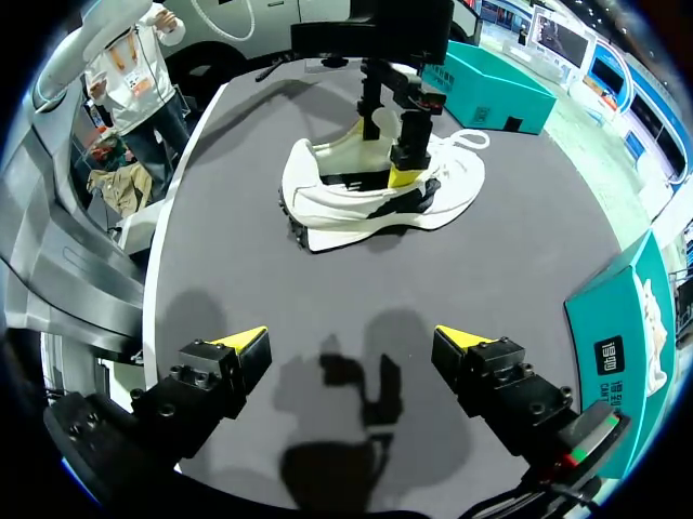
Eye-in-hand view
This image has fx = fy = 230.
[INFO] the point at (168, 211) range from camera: 341 mm
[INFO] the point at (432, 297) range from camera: 252 mm
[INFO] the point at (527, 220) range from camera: 297 mm
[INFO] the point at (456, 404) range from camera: 192 mm
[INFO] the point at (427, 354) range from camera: 223 mm
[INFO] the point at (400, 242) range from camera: 287 mm
